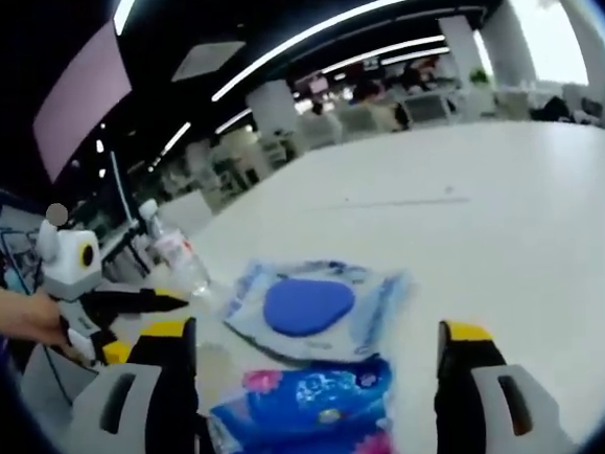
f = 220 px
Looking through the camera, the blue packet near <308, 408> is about 12.3 centimetres away.
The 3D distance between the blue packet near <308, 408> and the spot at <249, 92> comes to 585.6 centimetres.
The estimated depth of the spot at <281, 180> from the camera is 80.3 centimetres.
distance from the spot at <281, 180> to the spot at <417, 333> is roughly 72.2 centimetres
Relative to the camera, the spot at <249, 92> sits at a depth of 465.7 centimetres.
